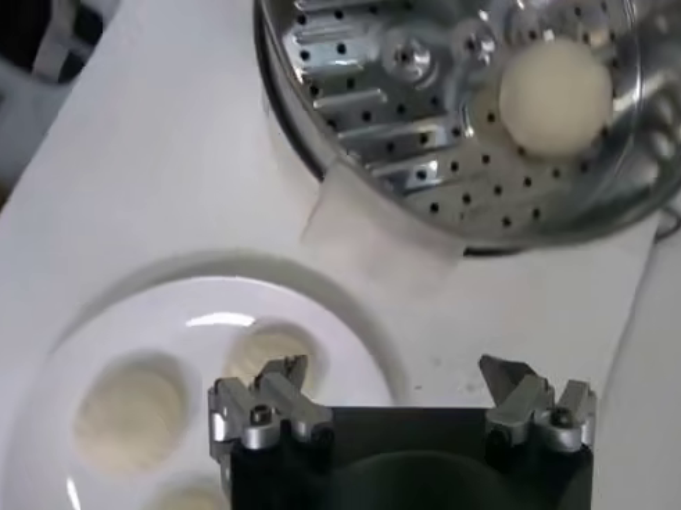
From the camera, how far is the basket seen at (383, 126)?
29.8 cm or so.
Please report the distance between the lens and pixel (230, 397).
16.2 cm.
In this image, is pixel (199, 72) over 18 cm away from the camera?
Yes
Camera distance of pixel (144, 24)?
The camera is 42.3 cm from pixel (144, 24).
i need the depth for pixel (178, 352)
About 40.0 cm.
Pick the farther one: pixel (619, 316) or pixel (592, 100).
Pixel (619, 316).
